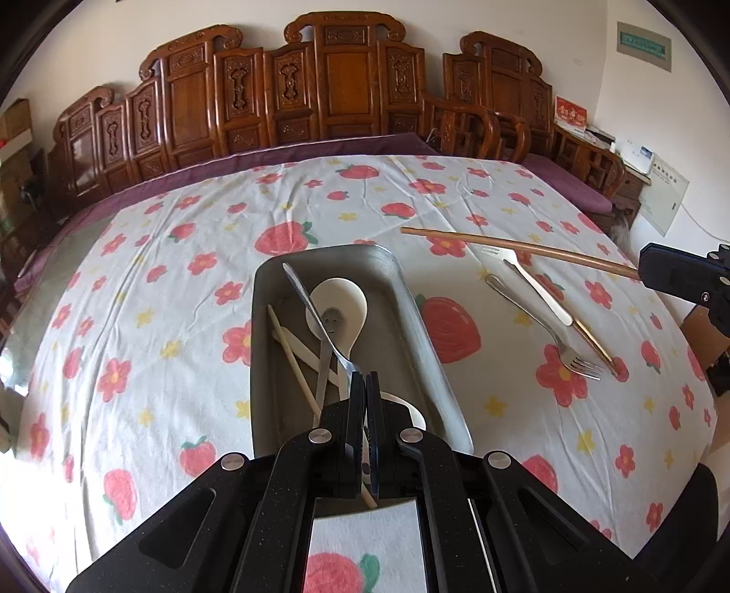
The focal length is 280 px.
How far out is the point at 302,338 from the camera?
0.790ft

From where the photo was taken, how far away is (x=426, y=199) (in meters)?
0.43

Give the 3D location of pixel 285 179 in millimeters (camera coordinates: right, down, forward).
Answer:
(-149, -249, 476)

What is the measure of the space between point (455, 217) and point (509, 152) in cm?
64.3

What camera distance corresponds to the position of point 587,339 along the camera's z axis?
24.6cm

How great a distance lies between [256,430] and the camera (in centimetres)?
14.3

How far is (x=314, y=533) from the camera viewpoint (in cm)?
14.2

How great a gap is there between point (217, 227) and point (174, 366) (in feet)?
0.78

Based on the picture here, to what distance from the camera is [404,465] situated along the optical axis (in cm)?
7.1

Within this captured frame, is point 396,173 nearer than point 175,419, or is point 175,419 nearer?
point 175,419

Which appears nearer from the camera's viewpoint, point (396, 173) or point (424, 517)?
point (424, 517)

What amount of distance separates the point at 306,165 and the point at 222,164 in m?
0.61

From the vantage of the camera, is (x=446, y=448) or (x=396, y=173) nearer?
(x=446, y=448)

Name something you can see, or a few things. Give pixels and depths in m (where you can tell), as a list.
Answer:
- metal spoon (299, 288)
- metal fork (563, 349): 0.238 m
- metal tray (413, 297)
- white fork (539, 288): 0.287 m
- pale chopstick (291, 356): 0.215 m

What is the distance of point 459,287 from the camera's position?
0.966 feet

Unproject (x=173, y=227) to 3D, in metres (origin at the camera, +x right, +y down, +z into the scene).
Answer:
(-0.325, -0.140, 0.381)

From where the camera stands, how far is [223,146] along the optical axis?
94.6 cm

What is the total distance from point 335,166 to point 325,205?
0.18 metres
